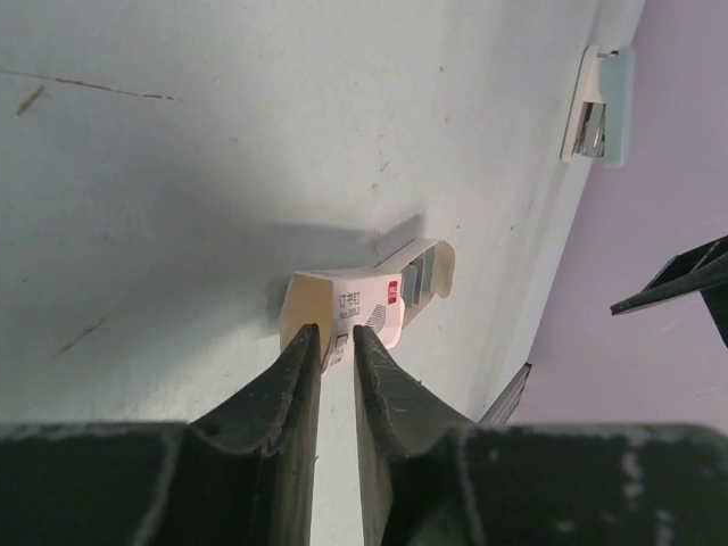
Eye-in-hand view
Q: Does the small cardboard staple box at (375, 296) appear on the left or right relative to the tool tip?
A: right
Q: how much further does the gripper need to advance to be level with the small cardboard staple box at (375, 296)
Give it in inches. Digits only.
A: 0.7
